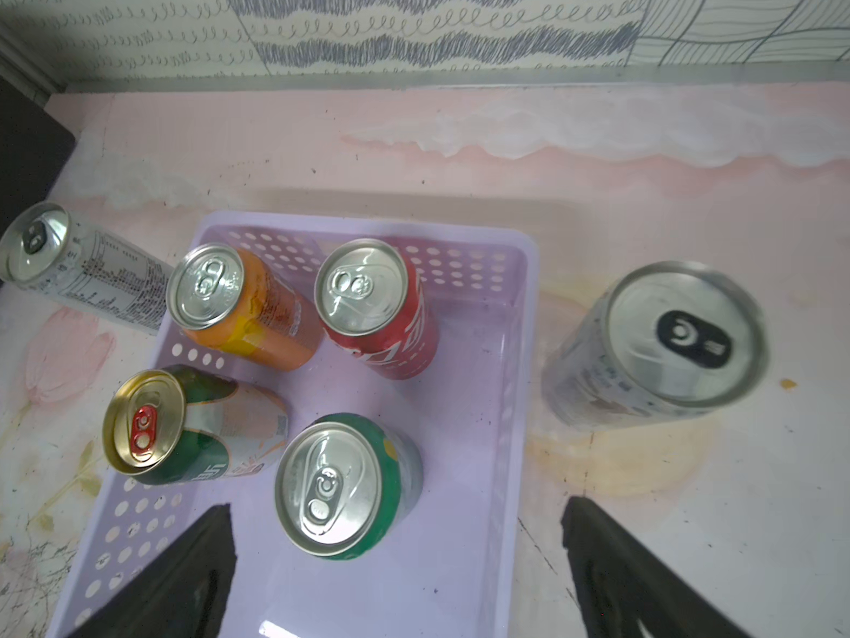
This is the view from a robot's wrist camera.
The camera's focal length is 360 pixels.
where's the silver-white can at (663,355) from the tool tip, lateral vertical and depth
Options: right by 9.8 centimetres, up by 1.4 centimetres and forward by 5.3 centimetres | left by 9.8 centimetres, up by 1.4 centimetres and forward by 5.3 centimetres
right by 9.8 centimetres, up by 1.4 centimetres and forward by 5.3 centimetres
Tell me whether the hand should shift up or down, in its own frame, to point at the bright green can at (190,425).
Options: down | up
down
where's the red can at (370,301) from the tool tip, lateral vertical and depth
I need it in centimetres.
left by 1.6 centimetres, up by 0.4 centimetres and forward by 12.0 centimetres
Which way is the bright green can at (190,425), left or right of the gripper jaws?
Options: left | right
left
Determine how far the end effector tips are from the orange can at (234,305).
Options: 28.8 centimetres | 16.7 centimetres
16.7 centimetres
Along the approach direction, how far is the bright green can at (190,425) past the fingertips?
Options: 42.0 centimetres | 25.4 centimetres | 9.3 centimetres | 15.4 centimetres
9.3 centimetres
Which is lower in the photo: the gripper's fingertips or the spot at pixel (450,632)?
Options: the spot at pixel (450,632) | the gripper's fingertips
the spot at pixel (450,632)
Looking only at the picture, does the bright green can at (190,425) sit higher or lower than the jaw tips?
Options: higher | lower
higher
